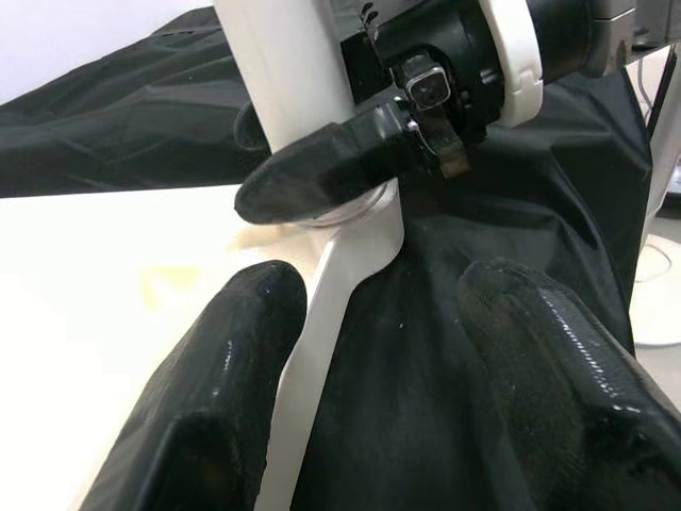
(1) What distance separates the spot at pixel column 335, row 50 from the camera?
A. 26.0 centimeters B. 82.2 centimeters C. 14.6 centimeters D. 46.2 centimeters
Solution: C. 14.6 centimeters
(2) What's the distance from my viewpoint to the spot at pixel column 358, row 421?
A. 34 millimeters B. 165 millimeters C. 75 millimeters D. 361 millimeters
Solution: B. 165 millimeters
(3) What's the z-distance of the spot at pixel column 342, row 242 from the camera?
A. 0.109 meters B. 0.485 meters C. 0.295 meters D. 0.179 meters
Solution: D. 0.179 meters
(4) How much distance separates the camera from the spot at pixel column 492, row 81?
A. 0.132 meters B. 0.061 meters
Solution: A. 0.132 meters
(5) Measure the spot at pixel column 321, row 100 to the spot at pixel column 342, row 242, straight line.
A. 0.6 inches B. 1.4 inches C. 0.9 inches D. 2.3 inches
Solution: D. 2.3 inches
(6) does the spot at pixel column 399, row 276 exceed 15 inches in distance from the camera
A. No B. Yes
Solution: A. No
